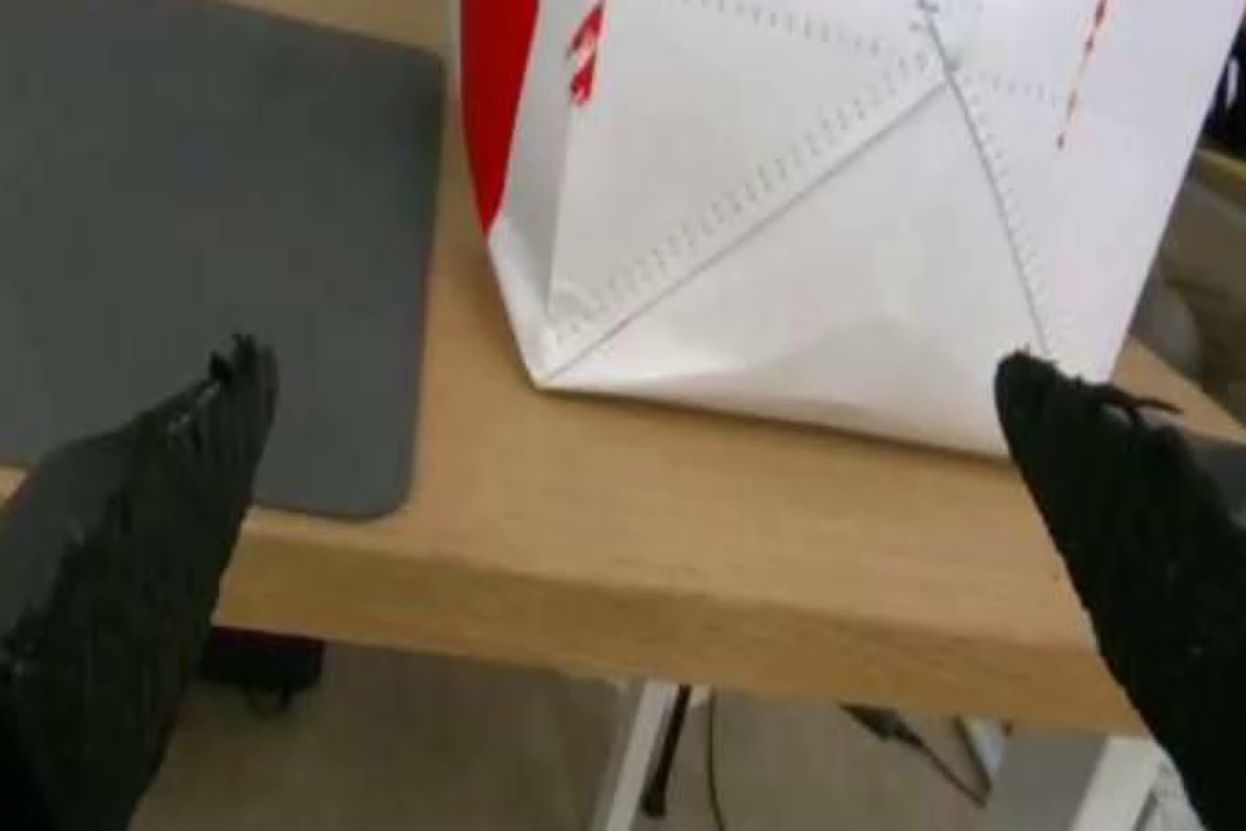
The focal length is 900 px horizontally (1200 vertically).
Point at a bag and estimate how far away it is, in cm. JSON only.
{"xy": [826, 88], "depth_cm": 24.5}
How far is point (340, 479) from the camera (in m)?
0.214
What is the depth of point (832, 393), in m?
0.269
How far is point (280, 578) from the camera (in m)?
0.200
